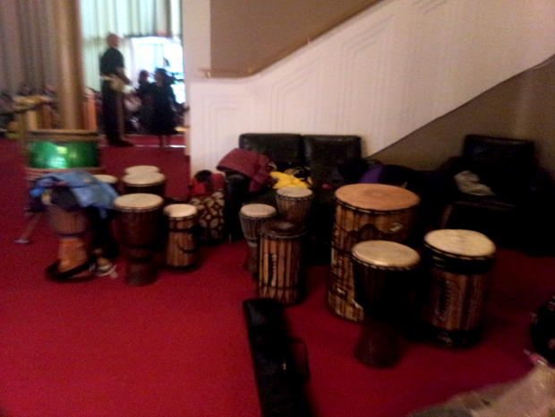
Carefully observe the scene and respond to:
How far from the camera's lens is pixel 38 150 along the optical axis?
3607 millimetres

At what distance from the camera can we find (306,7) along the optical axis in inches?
193

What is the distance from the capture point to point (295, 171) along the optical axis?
4105 millimetres

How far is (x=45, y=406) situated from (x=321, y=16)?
4.48 metres

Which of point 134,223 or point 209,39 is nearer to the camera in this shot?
point 134,223

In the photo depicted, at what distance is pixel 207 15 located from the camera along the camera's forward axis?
5.40 meters

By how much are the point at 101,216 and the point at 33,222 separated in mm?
1222

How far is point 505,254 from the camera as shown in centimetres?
376

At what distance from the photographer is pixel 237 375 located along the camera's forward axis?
2.15m

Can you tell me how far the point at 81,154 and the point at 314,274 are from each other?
216 centimetres

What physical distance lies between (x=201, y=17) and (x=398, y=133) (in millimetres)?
2864

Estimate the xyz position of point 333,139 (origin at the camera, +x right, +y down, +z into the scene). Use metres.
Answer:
(0.55, -0.67, 4.33)

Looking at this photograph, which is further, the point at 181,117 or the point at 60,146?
the point at 181,117

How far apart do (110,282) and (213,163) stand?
183cm

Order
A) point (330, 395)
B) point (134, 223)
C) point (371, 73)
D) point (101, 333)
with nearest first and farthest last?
point (330, 395) → point (101, 333) → point (134, 223) → point (371, 73)

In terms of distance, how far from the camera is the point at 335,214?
2.71 meters

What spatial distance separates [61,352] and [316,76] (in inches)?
130

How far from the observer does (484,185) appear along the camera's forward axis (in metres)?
4.05

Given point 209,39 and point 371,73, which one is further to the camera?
point 209,39

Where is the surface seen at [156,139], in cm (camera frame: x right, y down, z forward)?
(-252, -143, 923)

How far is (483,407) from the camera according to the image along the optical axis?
5.89 ft

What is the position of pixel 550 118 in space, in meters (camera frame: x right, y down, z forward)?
(2.55, -0.83, 4.14)

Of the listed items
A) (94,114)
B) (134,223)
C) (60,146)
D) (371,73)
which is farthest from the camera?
(94,114)
